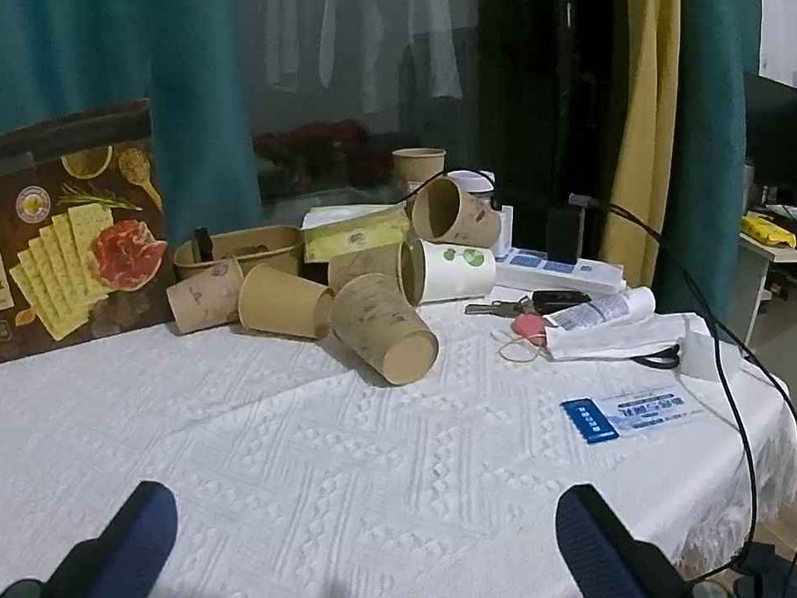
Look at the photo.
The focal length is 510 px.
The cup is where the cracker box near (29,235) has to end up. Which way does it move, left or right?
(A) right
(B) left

A

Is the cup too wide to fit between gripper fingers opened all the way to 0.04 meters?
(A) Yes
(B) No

A

